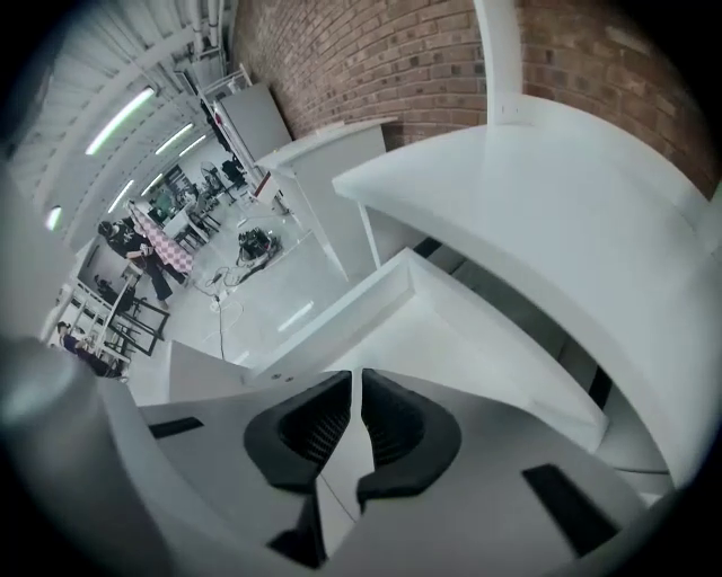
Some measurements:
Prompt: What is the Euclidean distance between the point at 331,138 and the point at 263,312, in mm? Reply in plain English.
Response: The estimated distance from the point at 263,312 to the point at 331,138 is 1059 mm.

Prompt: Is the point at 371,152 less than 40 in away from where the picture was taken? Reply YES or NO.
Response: YES.

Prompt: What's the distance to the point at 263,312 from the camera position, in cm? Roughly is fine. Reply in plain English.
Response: Measured from the camera, the point at 263,312 is 104 cm away.

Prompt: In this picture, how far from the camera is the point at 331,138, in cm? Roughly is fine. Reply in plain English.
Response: The point at 331,138 appears at a camera distance of 54 cm.

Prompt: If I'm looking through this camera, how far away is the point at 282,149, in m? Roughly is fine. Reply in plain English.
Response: From where the picture was taken, the point at 282,149 is about 0.99 m away.

